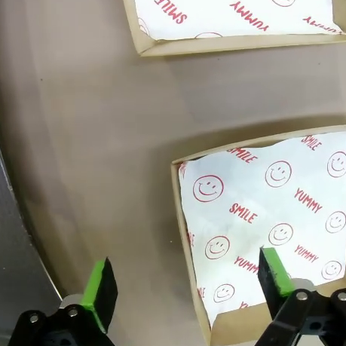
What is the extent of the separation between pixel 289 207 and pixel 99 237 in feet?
0.411

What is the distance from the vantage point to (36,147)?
0.153 m

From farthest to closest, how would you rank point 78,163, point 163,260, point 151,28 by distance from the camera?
point 163,260, point 78,163, point 151,28

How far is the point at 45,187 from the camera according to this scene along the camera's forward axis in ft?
0.528

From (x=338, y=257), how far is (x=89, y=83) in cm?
21.6

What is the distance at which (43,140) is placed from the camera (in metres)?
0.152

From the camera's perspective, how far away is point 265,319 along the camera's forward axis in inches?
7.04

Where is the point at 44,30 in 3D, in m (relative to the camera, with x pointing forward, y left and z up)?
(0.133, 0.077, 0.084)

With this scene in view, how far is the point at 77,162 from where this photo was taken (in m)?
0.156

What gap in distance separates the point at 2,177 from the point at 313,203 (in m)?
0.208

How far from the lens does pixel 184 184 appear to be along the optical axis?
160 mm

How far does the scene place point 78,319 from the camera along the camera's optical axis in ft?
0.309

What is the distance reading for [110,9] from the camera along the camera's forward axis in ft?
0.430

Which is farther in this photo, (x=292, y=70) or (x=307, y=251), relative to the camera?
(x=307, y=251)

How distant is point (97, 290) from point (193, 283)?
69 mm

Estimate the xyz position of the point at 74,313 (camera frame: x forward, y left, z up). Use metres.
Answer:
(0.097, 0.041, -0.057)

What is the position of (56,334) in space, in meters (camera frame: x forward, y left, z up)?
(0.089, 0.047, -0.064)

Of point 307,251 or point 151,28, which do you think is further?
point 307,251

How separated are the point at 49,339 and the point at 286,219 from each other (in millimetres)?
154

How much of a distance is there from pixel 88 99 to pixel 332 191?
16.7cm

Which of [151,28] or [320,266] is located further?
[320,266]

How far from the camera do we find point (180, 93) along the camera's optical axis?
0.477 feet

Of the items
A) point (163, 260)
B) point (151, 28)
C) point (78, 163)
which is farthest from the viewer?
point (163, 260)
